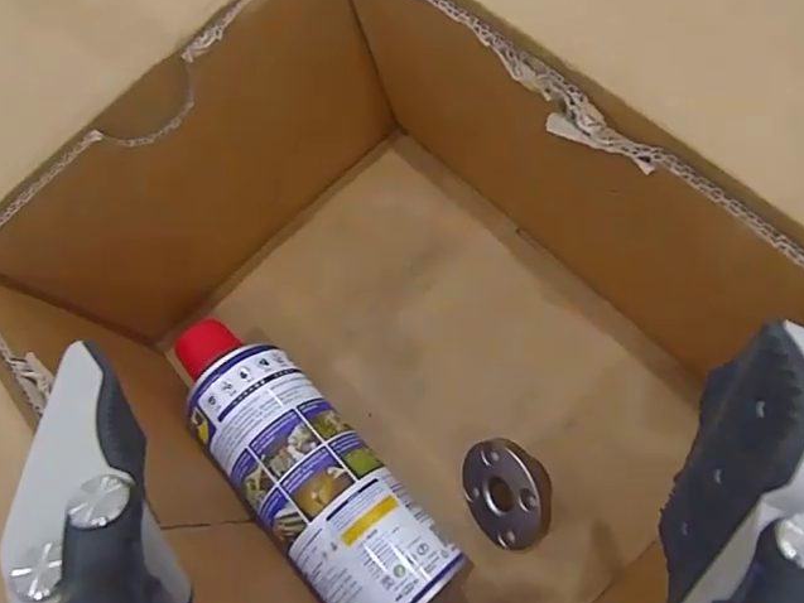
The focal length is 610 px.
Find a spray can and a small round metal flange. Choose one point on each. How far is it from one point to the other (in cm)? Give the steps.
Spray can: at (323, 497), depth ~ 28.4 cm
Small round metal flange: at (505, 495), depth ~ 30.5 cm
Gap across the image ~ 8.8 cm
Depth gap = 30.5 - 28.4 = 2.1 cm
Total distance = sqrt(gap across the image**2 + depth gap**2) = sqrt(8.8**2 + 2.1**2) = 9.0 cm
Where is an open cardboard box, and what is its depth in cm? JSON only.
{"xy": [746, 27], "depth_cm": 20.5}
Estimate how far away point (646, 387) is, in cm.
33.8
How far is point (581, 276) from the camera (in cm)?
35.9
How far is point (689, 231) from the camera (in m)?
0.23
